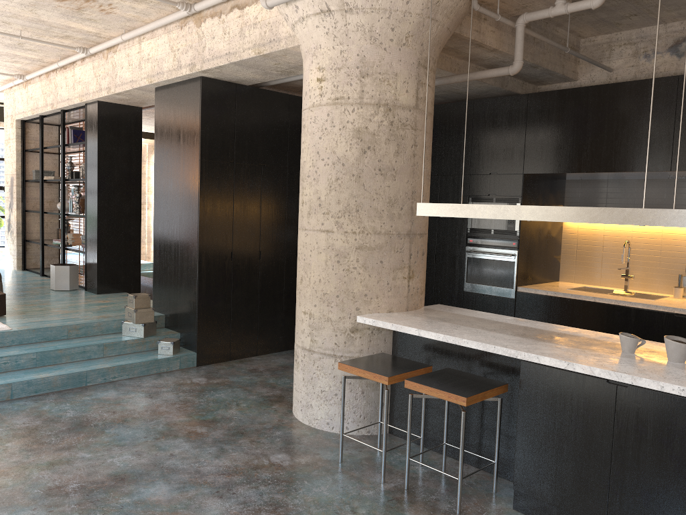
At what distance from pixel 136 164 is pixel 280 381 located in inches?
161

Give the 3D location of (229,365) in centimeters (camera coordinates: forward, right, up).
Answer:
(639, -122, -116)

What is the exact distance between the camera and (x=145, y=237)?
49.0ft

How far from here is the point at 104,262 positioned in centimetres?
804

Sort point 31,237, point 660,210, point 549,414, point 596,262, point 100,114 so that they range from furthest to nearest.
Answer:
point 31,237 > point 100,114 > point 596,262 > point 549,414 > point 660,210

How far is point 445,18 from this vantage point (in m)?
4.46

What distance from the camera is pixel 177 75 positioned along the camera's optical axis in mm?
6132

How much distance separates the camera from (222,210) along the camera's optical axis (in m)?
6.36

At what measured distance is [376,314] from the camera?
4.46 meters

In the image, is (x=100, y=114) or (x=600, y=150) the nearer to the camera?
(x=600, y=150)

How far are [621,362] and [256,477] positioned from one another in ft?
7.55

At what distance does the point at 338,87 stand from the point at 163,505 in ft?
9.96

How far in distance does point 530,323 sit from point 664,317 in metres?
1.91

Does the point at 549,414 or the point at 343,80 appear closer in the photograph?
the point at 549,414

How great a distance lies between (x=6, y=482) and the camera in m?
3.61

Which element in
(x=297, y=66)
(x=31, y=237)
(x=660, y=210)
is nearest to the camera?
(x=660, y=210)

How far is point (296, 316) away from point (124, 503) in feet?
6.49

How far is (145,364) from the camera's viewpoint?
19.3 feet

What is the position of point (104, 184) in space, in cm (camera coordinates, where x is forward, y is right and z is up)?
(795, -319, 97)

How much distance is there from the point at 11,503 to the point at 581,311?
16.6 feet

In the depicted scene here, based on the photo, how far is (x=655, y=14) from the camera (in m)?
5.99

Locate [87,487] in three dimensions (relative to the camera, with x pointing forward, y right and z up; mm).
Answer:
(3577, -1539, -1385)

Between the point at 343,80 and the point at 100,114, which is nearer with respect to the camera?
the point at 343,80
